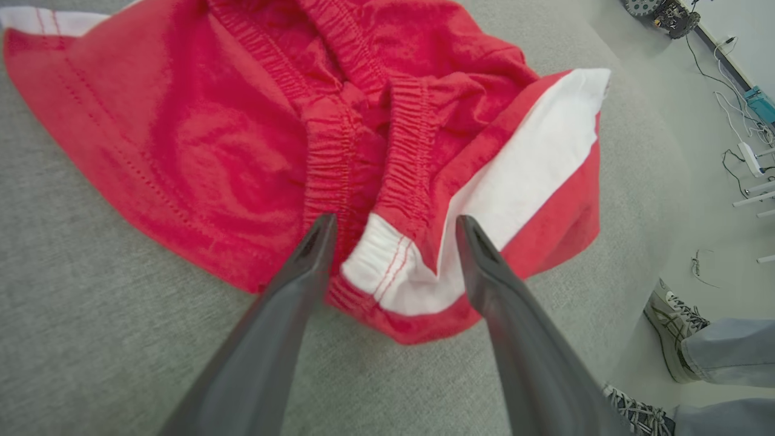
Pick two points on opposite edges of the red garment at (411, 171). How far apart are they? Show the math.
Physical size ≈ 20.5 cm
Opposite edges: (82, 171), (597, 171)
Size in pixels = 597 - 82 = 515 px
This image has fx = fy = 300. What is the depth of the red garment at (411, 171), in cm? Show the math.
Distance = focal length · physical size / size in pixels = 300 · 20.5 / 515 = 11.9 cm
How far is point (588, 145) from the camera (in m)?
0.14
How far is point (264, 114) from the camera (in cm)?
12.5
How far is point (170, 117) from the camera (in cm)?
10.9
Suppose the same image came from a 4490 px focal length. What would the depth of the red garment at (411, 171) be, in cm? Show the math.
Distance = focal length · physical size / size in pixels = 4490 · 20.5 / 515 = 178.7 cm
